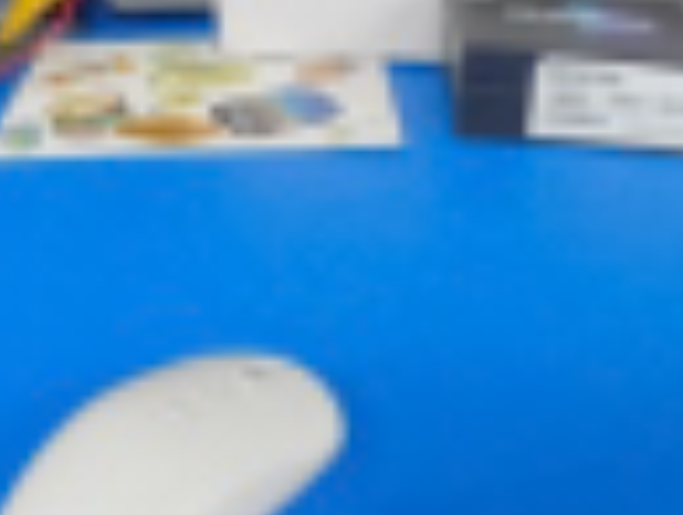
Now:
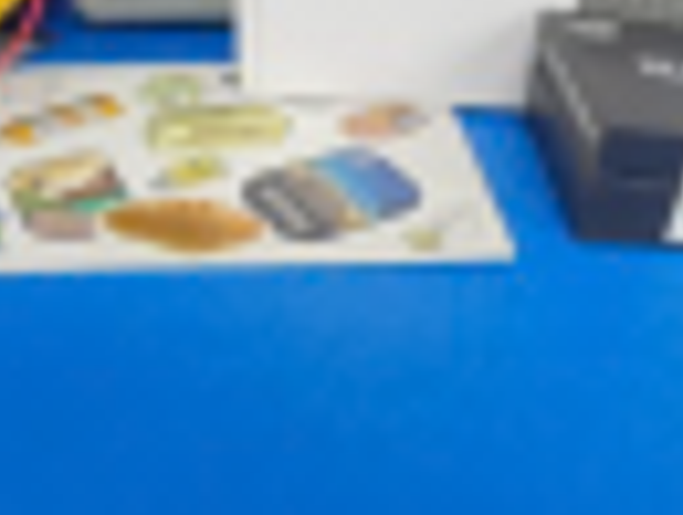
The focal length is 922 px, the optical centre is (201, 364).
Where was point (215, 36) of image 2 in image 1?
[208, 19]
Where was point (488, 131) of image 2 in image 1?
[408, 78]
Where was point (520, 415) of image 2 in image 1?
[382, 230]
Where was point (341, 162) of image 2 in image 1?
[289, 94]
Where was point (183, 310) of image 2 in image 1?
[158, 175]
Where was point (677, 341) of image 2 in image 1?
[520, 195]
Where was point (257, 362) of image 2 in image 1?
[202, 201]
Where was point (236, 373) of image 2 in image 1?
[187, 207]
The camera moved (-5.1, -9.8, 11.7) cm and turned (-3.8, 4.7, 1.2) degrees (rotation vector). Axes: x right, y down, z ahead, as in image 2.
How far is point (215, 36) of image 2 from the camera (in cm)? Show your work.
Same point in image 1: (208, 19)
Lens distortion: too large to triangulate
Depth by eye ≈ 43.1 cm
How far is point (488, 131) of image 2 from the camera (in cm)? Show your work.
Same point in image 1: (408, 78)
Lens distortion: too large to triangulate
Depth by eye ≈ 37.2 cm
